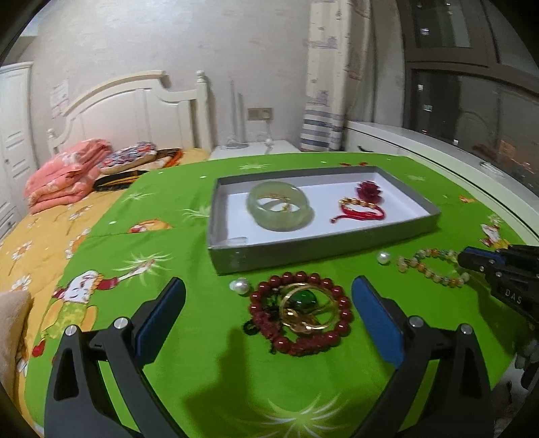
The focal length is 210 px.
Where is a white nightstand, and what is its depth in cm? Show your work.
Location: (281, 146)
Edge pixels: (211, 152), (293, 145)
Apparent size = √((293 − 211)² + (152 − 145)²) = 82 px
Physical size ≈ 52.3 cm
Depth = focal length × physical size ÷ apparent size = 210 × 52.3 ÷ 82 = 133.9 cm
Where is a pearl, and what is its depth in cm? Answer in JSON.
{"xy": [384, 257], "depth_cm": 18.8}
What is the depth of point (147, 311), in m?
0.075
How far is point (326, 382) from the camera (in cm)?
10.4
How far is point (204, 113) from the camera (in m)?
1.210
